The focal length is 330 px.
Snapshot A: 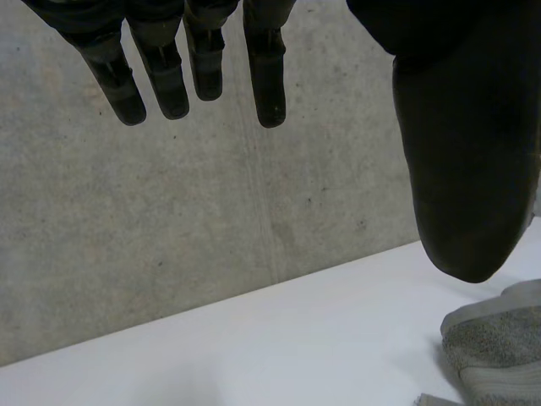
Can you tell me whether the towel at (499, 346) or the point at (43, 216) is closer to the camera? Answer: The towel at (499, 346).
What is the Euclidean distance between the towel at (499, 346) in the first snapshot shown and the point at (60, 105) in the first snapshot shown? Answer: 66.2 centimetres.
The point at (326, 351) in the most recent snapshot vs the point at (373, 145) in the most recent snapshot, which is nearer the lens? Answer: The point at (326, 351) in the most recent snapshot.
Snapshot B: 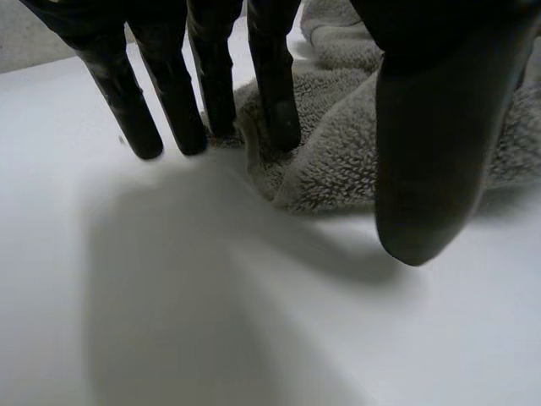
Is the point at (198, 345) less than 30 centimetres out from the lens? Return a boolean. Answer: True
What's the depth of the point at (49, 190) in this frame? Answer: 25.5 centimetres.
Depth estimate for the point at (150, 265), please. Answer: 19.8 centimetres.
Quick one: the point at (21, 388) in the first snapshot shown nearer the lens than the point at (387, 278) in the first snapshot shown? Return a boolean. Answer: True
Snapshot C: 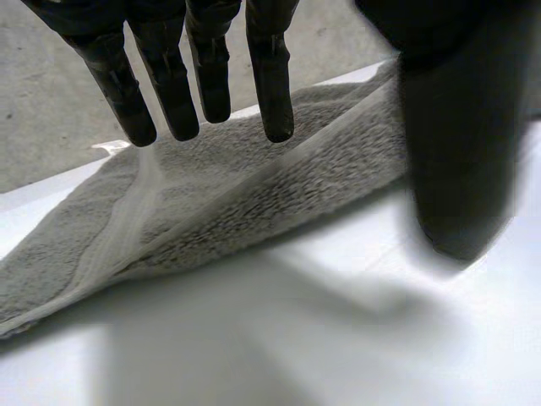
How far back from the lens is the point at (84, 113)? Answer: 53.1 centimetres.
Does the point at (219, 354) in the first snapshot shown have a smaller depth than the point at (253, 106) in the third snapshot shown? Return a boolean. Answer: True
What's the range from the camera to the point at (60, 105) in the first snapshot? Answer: 52.4 centimetres.
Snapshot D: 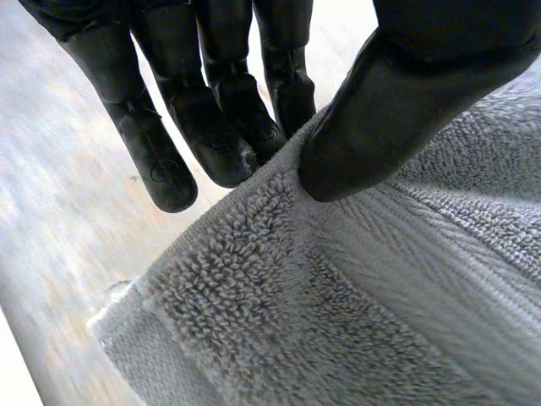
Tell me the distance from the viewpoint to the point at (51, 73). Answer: 65.4 centimetres.
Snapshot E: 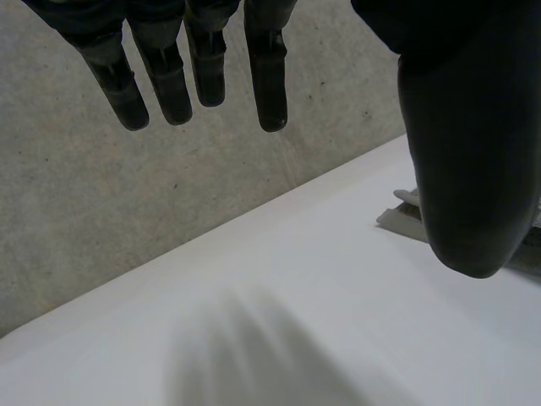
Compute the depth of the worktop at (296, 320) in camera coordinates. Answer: 29.3 centimetres.
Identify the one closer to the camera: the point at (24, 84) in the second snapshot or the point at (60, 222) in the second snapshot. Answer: The point at (60, 222) in the second snapshot.
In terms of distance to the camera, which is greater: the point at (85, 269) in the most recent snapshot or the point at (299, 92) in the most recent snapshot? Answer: The point at (299, 92) in the most recent snapshot.
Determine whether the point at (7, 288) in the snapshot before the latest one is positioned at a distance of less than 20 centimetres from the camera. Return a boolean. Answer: False
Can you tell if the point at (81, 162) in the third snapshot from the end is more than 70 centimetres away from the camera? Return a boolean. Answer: False
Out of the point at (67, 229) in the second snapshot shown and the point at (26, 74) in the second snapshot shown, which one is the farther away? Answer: The point at (26, 74) in the second snapshot shown.
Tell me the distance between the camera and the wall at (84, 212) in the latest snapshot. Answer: 54.0 centimetres.
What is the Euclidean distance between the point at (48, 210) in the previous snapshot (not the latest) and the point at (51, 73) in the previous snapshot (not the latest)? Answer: 29.5 centimetres.
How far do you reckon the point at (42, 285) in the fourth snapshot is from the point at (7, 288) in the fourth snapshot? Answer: 5.3 centimetres.
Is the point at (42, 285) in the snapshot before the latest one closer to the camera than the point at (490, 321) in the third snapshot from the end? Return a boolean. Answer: False
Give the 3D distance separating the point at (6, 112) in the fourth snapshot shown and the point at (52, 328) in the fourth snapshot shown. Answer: 42.5 centimetres.
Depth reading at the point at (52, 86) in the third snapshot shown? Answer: 50.0 centimetres.
